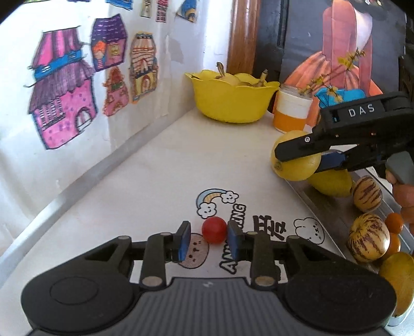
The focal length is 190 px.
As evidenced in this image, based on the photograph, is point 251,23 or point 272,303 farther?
point 251,23

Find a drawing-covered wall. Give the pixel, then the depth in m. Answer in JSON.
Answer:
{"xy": [64, 85], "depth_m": 0.119}

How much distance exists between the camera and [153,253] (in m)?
0.078

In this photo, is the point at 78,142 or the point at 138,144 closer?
the point at 78,142

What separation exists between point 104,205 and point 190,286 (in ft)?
0.521

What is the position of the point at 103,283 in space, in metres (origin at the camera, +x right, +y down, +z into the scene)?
(-0.036, 0.036, 0.052)

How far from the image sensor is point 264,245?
85 mm

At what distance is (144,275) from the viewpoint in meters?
0.061

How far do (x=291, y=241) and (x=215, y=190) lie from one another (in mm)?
145

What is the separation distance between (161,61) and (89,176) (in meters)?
0.219

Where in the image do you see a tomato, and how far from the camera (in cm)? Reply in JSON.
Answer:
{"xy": [214, 229], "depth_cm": 15.5}

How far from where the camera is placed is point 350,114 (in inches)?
3.82

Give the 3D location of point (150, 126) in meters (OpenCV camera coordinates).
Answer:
(-0.097, -0.087, 0.303)

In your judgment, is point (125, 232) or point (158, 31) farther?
point (158, 31)

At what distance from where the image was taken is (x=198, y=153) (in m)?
0.293

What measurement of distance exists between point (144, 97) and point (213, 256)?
0.232 metres

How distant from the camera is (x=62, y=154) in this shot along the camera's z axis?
5.48 inches

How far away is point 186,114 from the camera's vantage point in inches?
16.73

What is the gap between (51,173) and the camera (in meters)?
0.127
